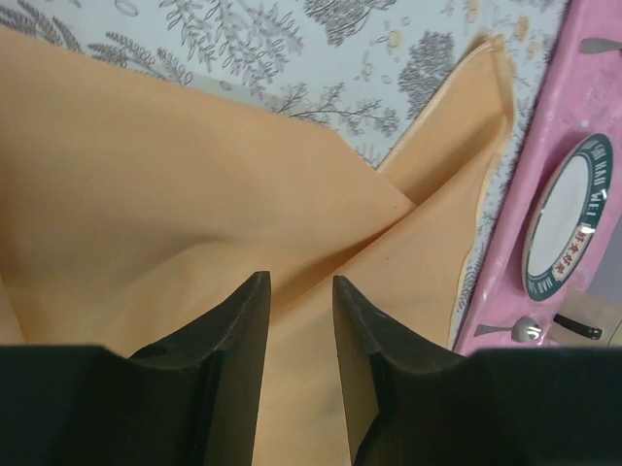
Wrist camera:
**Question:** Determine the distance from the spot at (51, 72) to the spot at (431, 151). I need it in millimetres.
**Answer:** 234mm.

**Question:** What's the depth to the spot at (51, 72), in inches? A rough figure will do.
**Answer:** 5in.

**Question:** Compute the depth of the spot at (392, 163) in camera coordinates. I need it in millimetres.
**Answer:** 257mm.

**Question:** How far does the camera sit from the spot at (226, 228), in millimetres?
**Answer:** 196mm.

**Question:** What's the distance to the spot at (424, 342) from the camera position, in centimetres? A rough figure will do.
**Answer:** 8cm.

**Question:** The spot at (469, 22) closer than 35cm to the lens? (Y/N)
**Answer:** Y.

